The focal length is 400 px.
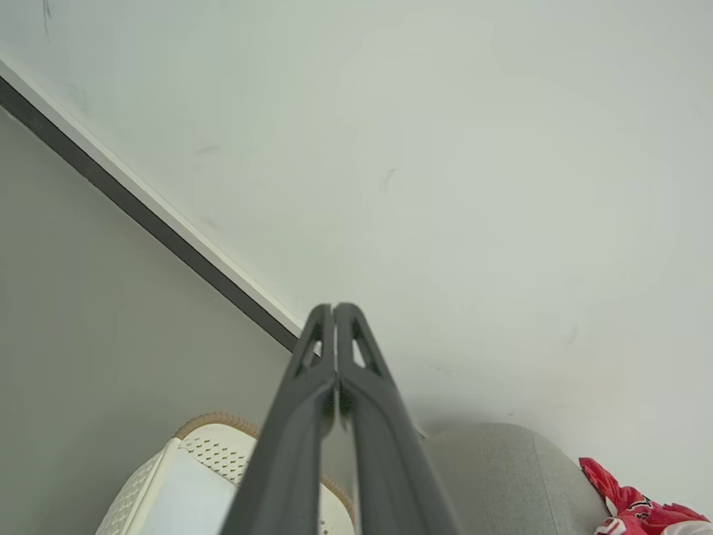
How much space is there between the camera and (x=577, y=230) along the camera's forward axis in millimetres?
612

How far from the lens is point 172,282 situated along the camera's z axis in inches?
25.88

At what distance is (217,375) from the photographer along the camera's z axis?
0.633 m

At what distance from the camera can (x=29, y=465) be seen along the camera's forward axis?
379 mm

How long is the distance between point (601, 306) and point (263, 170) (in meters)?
0.589

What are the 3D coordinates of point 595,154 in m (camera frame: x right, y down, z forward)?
(0.316, -0.150, 0.552)

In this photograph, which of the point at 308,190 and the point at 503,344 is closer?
the point at 308,190

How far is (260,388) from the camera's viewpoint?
69.0 centimetres

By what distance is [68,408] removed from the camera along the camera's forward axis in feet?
1.438

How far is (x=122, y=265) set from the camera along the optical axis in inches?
23.60

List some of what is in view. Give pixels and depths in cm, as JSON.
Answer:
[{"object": "seat", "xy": [513, 480], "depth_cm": 60.0}, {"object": "basket", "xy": [210, 451], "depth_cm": 46.3}]

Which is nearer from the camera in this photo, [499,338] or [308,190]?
[308,190]

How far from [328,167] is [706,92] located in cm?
47.6

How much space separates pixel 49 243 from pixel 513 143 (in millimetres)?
652

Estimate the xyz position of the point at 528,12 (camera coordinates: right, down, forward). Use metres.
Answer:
(0.196, -0.291, 0.473)

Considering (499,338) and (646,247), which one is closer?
(646,247)

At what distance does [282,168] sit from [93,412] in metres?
0.415

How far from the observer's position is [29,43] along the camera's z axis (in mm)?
523
